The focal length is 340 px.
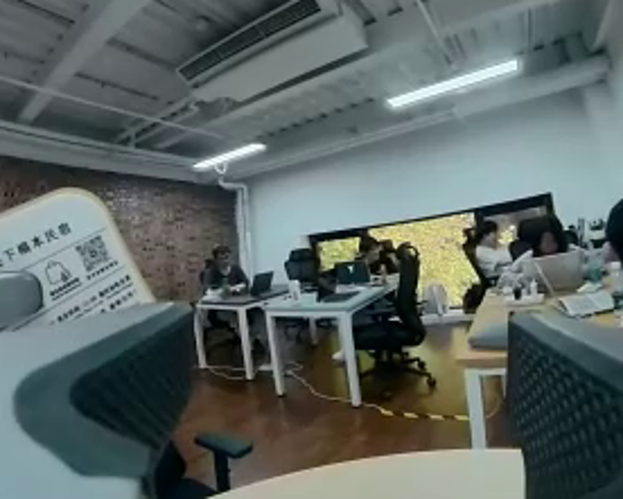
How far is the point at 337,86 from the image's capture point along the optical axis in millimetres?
3540

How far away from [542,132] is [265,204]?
4.152m

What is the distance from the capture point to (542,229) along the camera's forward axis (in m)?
1.939

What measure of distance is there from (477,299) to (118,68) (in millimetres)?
4392

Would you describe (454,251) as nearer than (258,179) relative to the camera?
Yes

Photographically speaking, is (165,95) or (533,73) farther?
(165,95)

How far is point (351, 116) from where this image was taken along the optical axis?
4.189 m

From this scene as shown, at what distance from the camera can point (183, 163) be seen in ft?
14.882

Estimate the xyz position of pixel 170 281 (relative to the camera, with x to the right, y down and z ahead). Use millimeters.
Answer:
(-1972, 497, 4829)

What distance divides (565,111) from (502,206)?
52.15 inches

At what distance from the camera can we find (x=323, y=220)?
4999 mm

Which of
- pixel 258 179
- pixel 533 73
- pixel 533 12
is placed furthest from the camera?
pixel 258 179

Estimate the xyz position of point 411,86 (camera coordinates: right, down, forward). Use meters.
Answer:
(1.204, -1.907, 3.639)

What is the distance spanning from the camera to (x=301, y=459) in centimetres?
190.3

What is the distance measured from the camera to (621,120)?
2.284m

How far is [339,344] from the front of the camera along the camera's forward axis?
398.1 cm

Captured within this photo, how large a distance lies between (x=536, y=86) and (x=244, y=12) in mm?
2790

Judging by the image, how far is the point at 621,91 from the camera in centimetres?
206.4

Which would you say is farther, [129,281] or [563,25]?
[563,25]

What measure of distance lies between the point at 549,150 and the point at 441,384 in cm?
275.2

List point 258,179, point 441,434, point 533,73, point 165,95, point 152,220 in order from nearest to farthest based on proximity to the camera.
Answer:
point 441,434, point 533,73, point 165,95, point 152,220, point 258,179

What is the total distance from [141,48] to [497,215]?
161.11 inches

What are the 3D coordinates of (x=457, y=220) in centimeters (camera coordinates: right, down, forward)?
(179.8, -30.6, 403.8)
